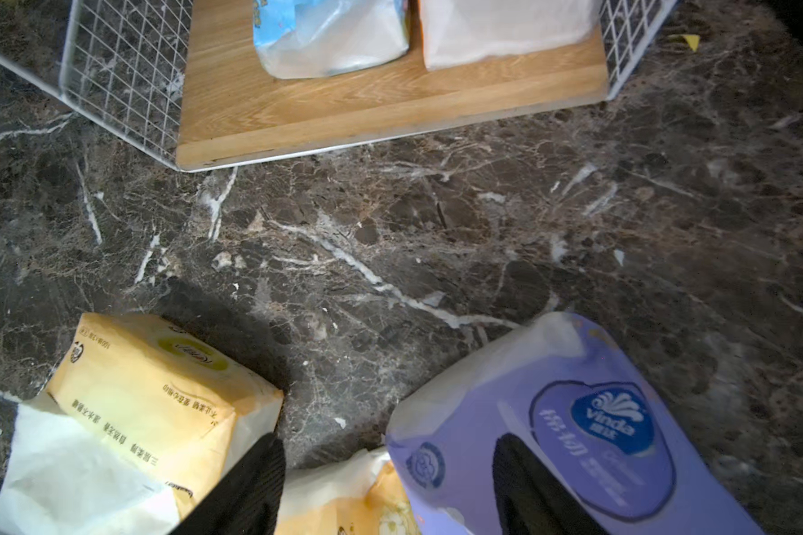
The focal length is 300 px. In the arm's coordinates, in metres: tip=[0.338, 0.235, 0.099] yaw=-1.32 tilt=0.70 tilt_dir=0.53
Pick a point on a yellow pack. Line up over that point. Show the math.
Yellow pack: at (166, 399)
Going straight down, the gripper lands at: (419, 398)
Offset right in the image ≈ -0.126 m
Offset up in the image ≈ 0.001 m
Image right, in the arm's axes = (cos(yaw), sin(yaw)) = (cos(-1.32), sin(-1.32)) = (0.248, -0.969)
Image up, in the arm's axes = (-sin(yaw), cos(yaw)) = (0.969, 0.248)
Move = offset right × image right + offset up × image up = -0.126 × (0.248, -0.969) + 0.001 × (0.969, 0.248) = (-0.030, 0.122) m
Target = tip + move = (0.338, 0.235) + (-0.030, 0.122) = (0.308, 0.357) m
Length of the move = √((-0.030)² + 0.122²) = 0.126 m
Lined up before the move (within 0.02 m)? 0.126 ≥ 0.02, so no
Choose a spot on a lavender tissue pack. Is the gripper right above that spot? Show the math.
Lavender tissue pack: at (534, 412)
Going straight down, the gripper lands at: (419, 398)
Offset right in the image ≈ 0.049 m
Offset up in the image ≈ 0.007 m, after correcting for the viewing angle (in raw pixels, the point is below the landing spot)
Image right, in the arm's axes = (cos(yaw), sin(yaw)) = (cos(-1.32), sin(-1.32)) = (0.248, -0.969)
Image up, in the arm's axes = (-sin(yaw), cos(yaw)) = (0.969, 0.248)
Move = offset right × image right + offset up × image up = 0.049 × (0.248, -0.969) + 0.007 × (0.969, 0.248) = (0.019, -0.046) m
Target = tip + move = (0.338, 0.235) + (0.019, -0.046) = (0.357, 0.189) m
Length of the move = √(0.019² + (-0.046)²) = 0.050 m
Lined up (within 0.02 m)? 0.050 ≥ 0.02, so no
